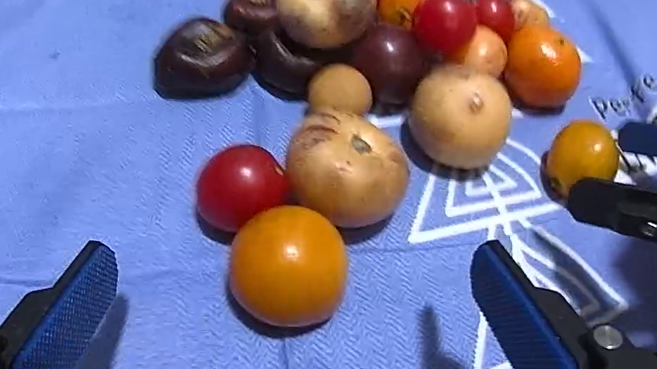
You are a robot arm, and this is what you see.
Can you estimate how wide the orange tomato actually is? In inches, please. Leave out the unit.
1.4
